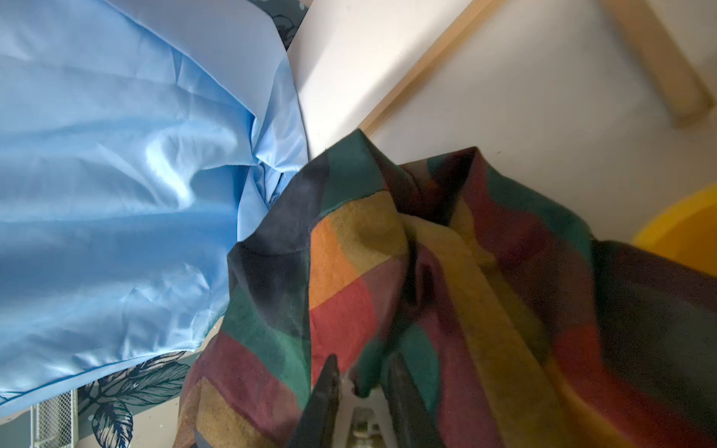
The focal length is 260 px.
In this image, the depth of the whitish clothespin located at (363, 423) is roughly 3 inches.
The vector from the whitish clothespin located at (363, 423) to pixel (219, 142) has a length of 12 inches.
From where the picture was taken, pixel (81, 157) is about 10 inches away.
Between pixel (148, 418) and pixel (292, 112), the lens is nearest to pixel (292, 112).
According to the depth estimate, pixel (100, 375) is 12 inches from the camera.
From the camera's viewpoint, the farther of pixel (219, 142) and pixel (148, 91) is pixel (219, 142).
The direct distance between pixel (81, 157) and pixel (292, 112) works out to 10 inches.
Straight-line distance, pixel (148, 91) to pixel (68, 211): 5 inches.
